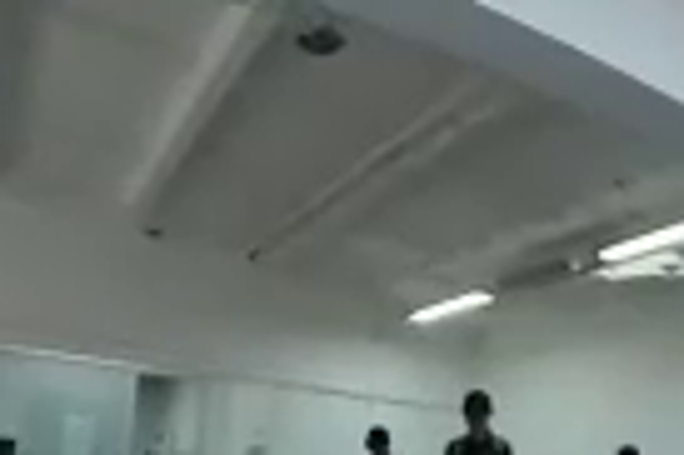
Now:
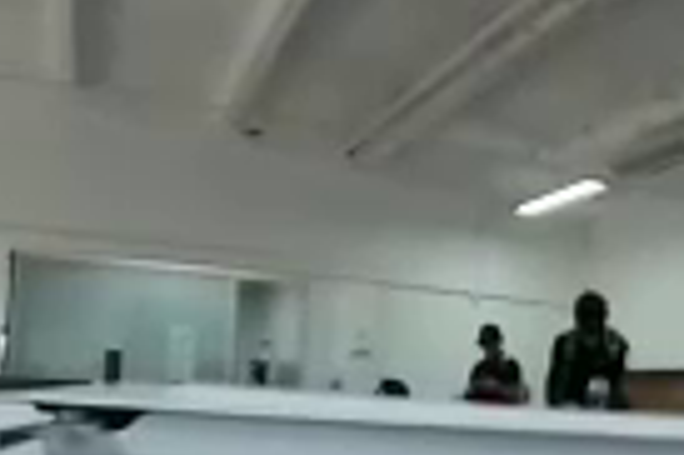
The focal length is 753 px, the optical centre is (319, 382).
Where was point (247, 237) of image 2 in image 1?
[146, 332]
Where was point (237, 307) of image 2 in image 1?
[135, 400]
